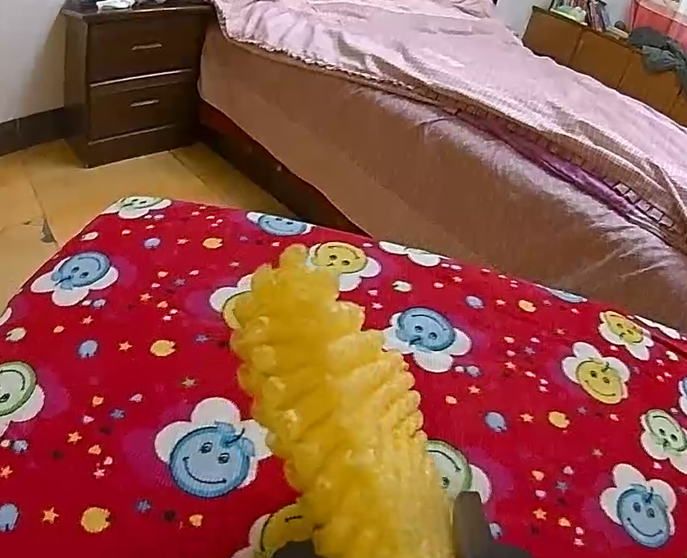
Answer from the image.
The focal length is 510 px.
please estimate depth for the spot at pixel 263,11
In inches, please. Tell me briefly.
56.3 inches.

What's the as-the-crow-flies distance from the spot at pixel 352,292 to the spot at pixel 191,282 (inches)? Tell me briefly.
They're about 2.9 inches apart.

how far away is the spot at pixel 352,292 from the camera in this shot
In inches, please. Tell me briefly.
Maybe 9.1 inches.

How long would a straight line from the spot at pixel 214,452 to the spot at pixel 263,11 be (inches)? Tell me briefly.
Straight line: 62.5 inches.

